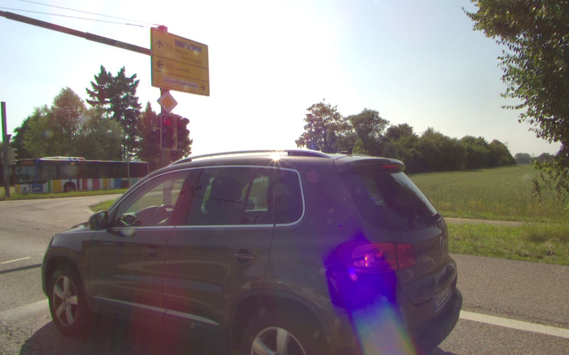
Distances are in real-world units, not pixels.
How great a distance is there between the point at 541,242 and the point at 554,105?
282cm

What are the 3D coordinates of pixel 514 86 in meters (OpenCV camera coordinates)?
(5.36, -2.05, 8.39)

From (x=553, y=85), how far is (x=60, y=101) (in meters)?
49.9

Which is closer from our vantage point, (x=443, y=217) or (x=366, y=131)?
(x=443, y=217)

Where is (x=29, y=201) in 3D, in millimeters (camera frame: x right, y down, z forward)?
(-15180, 1356, 24334)

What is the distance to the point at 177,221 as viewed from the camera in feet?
10.1

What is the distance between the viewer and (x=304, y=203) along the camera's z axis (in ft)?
7.94

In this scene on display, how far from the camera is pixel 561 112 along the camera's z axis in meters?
7.57

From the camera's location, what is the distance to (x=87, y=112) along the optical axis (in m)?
47.2

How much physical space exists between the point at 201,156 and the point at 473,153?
79.5m

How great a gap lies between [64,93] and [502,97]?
50528mm

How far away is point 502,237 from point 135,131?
2474 inches

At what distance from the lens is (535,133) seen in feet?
27.1

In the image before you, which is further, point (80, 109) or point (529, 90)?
point (80, 109)

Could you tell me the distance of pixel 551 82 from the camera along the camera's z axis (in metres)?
7.55

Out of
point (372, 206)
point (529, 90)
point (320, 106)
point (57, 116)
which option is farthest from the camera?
point (320, 106)

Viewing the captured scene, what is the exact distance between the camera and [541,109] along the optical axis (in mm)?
7884

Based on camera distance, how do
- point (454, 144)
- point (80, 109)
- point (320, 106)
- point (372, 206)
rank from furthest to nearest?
point (320, 106)
point (454, 144)
point (80, 109)
point (372, 206)

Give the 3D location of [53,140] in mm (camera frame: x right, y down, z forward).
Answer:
(-25070, -3865, 44018)

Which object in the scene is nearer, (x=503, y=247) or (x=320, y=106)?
(x=503, y=247)

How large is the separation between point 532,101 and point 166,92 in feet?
38.7

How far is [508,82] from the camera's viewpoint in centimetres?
842

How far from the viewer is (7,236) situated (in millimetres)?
10207
